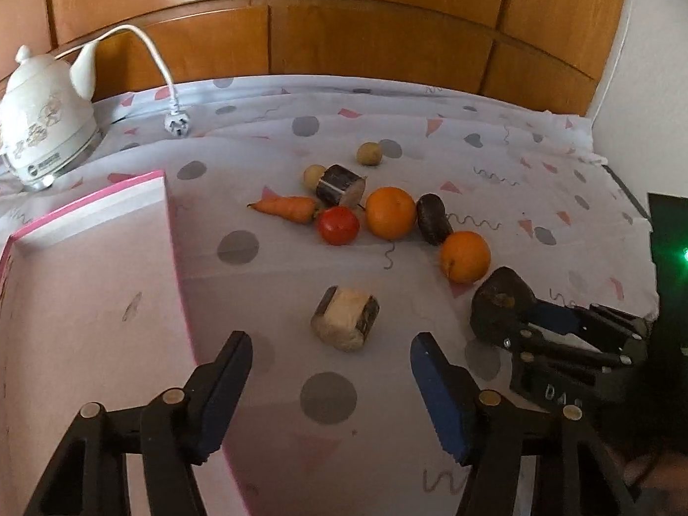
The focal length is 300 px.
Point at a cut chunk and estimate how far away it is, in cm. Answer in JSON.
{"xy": [344, 316], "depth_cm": 15.3}
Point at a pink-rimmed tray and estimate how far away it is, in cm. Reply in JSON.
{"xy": [85, 211], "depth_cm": 20.3}
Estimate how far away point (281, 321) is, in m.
0.18
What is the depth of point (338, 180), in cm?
22.9
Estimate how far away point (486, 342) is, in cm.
17.8
